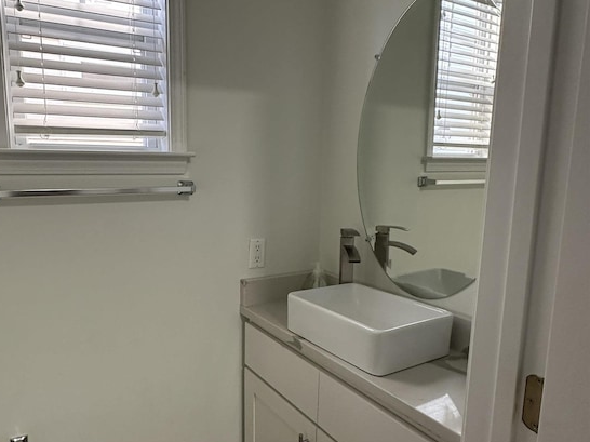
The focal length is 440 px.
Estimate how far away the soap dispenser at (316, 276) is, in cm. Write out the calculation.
Endpoints: (316, 263), (316, 288)
Physical size ~ 10.7 cm
Size in the image = 288 - 263 = 25 px
Distance from the camera = focal length * physical size / size in the image = 440 * 10.7 / 25 = 188.3 cm
